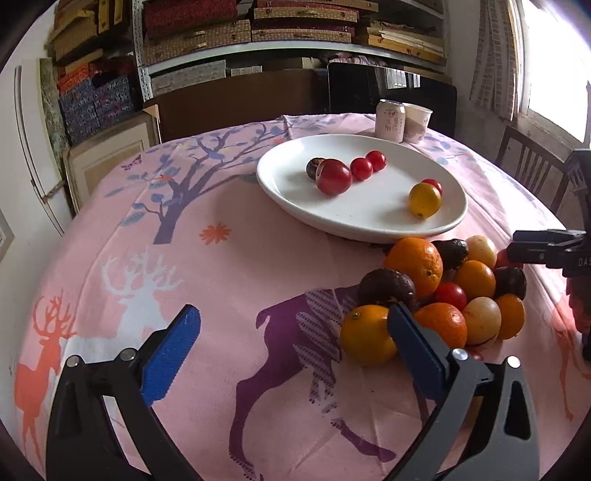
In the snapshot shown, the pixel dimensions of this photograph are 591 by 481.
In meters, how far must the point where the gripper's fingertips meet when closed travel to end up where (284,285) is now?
0.045

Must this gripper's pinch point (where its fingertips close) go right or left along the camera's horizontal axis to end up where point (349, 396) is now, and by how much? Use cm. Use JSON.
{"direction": "right", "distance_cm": 3.4}

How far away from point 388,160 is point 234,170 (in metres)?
0.239

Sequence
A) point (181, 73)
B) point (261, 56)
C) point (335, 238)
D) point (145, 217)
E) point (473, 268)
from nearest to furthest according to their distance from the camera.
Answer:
1. point (473, 268)
2. point (335, 238)
3. point (145, 217)
4. point (181, 73)
5. point (261, 56)

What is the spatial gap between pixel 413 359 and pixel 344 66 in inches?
47.93

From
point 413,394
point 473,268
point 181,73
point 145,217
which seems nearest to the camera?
point 413,394

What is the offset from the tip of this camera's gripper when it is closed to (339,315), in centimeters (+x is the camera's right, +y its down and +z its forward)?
(3.3, 1.6, 2.3)

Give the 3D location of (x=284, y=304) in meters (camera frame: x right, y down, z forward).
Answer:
(-0.006, 0.044, 0.162)

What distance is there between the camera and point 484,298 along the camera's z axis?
0.371 ft

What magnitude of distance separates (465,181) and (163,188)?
0.500m

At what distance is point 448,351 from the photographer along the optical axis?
6.4cm

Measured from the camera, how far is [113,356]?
0.395 ft

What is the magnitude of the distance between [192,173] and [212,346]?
28.5cm

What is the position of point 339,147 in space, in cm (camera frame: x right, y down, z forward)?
(7.6, -15.4, 33.6)

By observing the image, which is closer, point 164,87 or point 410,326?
point 410,326

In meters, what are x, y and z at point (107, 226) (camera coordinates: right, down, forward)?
(-0.260, -0.025, 0.240)

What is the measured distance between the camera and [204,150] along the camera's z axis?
0.411 metres

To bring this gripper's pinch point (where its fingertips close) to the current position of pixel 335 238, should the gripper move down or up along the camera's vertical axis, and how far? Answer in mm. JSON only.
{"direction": "up", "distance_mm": 40}

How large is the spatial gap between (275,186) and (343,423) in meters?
0.228

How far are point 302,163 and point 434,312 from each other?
0.840ft

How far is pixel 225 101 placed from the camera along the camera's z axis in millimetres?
916

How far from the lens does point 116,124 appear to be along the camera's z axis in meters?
0.768

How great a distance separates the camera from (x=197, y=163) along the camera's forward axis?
358 mm

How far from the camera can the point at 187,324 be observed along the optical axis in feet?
0.305

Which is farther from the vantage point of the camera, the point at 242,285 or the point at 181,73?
the point at 181,73

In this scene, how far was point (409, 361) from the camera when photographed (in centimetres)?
7.8
